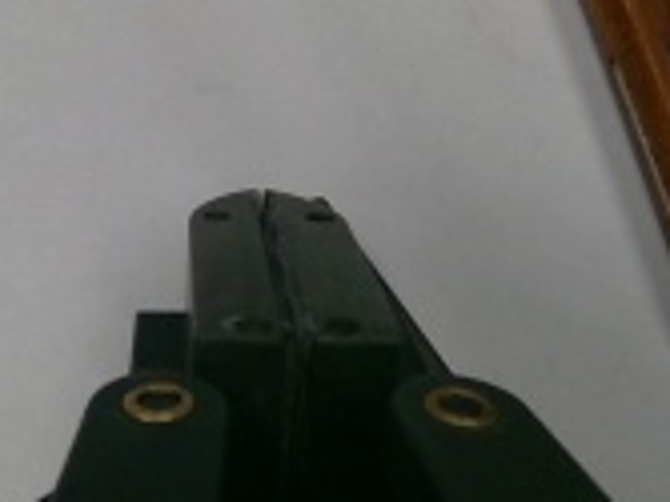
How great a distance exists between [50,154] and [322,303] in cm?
5.8

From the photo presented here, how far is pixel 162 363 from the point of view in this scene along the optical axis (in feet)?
0.257

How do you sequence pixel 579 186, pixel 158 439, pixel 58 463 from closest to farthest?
pixel 158 439 < pixel 58 463 < pixel 579 186

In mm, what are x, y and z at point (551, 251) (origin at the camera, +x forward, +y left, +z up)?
(120, -27, 0)

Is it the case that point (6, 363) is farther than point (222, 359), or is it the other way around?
point (6, 363)

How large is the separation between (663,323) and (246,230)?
58 mm

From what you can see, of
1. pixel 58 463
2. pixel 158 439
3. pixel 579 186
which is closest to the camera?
pixel 158 439

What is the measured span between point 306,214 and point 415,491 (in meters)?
0.039

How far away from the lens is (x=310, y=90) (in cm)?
12.4

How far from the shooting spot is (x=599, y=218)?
123 millimetres

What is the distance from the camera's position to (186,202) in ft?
0.380

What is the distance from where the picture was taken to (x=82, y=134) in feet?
0.386

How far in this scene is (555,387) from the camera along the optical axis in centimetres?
11.4

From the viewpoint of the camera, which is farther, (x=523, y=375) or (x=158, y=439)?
(x=523, y=375)

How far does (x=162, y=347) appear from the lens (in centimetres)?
8.1

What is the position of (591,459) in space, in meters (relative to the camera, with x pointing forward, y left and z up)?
(0.111, -0.029, -0.024)

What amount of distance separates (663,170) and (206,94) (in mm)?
60

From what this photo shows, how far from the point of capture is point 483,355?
0.374 feet

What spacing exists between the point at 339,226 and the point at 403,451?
0.105 feet

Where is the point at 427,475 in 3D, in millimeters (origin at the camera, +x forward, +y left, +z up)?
(61, -6, -15)

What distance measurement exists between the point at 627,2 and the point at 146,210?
71 mm

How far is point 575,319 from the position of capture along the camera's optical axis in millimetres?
117

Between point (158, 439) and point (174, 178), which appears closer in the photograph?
point (158, 439)
